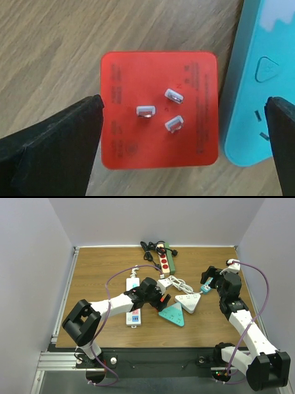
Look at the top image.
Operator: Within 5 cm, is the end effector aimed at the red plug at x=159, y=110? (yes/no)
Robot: Yes
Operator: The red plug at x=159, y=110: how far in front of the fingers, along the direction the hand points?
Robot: About 0.6 cm.
